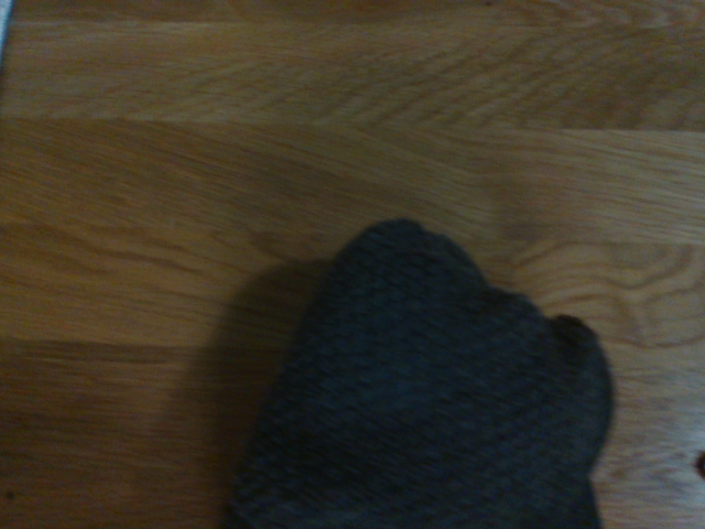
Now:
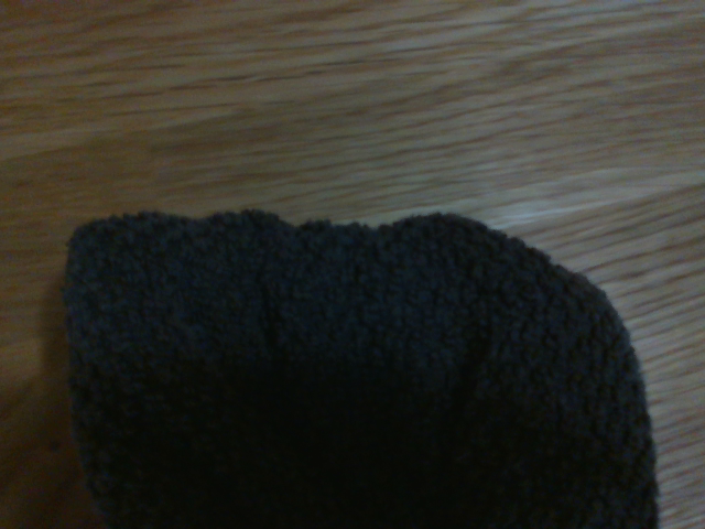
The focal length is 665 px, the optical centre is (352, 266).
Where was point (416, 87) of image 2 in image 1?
out of view
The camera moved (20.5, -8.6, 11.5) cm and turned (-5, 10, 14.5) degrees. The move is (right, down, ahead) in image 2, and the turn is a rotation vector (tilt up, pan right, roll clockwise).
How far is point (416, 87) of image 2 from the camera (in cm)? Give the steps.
In image 1: out of view, so can't triangulate
Depth by eye ≈ 21.0 cm
